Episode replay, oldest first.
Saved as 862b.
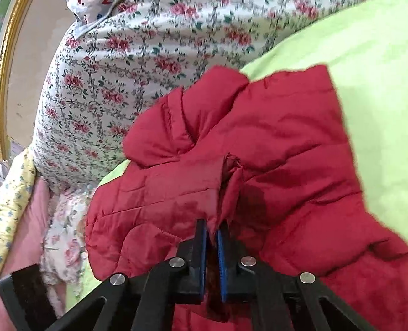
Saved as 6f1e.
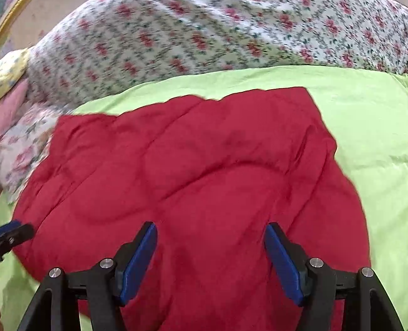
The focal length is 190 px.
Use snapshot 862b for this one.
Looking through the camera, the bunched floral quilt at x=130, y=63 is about 0.33 m away.
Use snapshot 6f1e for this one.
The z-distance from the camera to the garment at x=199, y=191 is 0.15 m.
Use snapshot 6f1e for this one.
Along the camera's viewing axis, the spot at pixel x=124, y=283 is 0.06 m out.
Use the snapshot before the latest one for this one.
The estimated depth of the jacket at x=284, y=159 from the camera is 0.13 m.
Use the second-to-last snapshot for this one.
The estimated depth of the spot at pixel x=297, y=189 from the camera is 0.13 m.
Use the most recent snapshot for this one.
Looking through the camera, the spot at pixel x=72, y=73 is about 0.49 m away.
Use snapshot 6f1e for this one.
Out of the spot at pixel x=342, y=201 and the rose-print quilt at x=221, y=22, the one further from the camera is the rose-print quilt at x=221, y=22.
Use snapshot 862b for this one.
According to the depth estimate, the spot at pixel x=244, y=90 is 0.25 m from the camera.
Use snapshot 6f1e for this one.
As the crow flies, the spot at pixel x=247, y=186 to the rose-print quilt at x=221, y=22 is 0.44 m.
